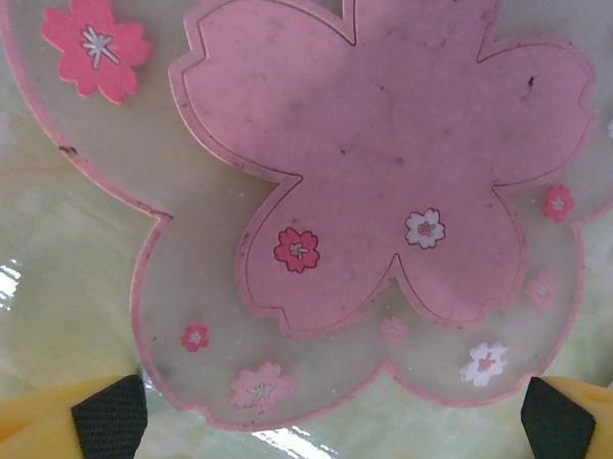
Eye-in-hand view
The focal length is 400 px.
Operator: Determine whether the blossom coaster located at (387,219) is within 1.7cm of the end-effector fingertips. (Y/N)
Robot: N
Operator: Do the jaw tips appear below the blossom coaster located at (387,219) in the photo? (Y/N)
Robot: Y
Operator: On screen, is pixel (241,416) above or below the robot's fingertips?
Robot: below
